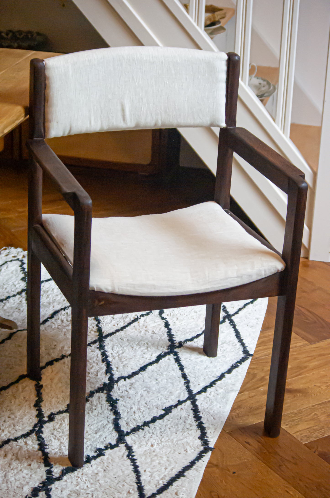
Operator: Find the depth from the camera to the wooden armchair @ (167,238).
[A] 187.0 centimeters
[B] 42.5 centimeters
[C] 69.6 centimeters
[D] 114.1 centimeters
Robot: [A]
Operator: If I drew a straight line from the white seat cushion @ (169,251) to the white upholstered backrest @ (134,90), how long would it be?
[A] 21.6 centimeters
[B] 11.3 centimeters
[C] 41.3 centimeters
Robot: [C]
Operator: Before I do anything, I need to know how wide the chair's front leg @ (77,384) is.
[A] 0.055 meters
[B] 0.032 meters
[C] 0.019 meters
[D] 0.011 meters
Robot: [B]
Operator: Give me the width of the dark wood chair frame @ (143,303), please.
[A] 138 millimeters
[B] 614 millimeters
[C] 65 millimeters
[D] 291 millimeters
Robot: [B]
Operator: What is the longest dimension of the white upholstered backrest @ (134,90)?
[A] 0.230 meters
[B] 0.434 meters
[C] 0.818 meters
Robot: [B]
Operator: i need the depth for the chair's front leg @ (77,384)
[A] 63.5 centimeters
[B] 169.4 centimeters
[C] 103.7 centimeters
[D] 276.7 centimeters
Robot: [B]
